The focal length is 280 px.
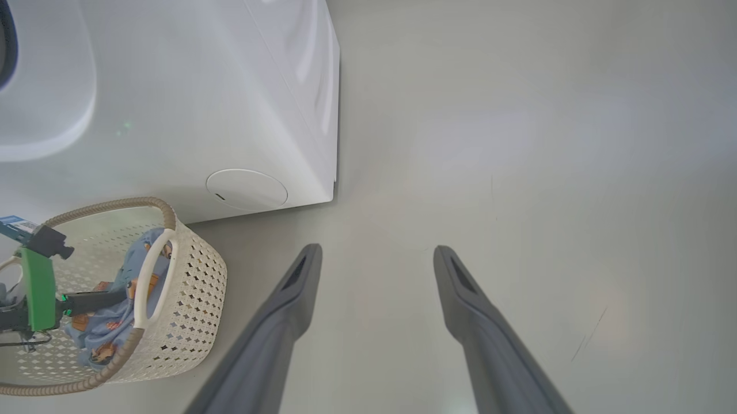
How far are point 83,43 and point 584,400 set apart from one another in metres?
0.534

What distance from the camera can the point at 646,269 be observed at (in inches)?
11.66

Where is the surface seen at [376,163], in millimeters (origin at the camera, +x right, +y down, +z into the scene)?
(14, -63, 451)

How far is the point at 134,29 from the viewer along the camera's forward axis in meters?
0.197

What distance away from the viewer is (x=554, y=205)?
354 mm

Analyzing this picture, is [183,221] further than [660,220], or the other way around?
[183,221]

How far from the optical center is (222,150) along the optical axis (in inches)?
12.36

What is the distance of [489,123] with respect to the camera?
438mm

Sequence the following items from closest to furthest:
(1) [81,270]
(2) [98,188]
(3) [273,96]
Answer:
(3) [273,96], (2) [98,188], (1) [81,270]

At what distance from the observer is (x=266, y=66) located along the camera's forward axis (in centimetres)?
25.9

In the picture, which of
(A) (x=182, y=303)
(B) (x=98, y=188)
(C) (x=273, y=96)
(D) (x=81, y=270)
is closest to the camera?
(C) (x=273, y=96)

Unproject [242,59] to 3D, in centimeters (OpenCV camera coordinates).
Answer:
(-10.2, -11.5, 22.5)

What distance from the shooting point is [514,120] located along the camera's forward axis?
42.9 cm

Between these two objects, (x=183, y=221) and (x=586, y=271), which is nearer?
(x=586, y=271)

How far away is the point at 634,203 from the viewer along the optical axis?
0.332 metres

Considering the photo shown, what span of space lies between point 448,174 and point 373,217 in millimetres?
126

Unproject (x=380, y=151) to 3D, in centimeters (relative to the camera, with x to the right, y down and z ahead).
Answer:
(2.1, -8.3, 46.1)

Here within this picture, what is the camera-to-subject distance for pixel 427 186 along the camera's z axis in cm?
41.0

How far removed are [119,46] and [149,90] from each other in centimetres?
4.1

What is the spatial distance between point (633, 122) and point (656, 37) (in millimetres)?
206

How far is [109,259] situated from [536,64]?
0.776m

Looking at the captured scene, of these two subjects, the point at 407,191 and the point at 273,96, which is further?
the point at 407,191

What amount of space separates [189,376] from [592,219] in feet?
1.793
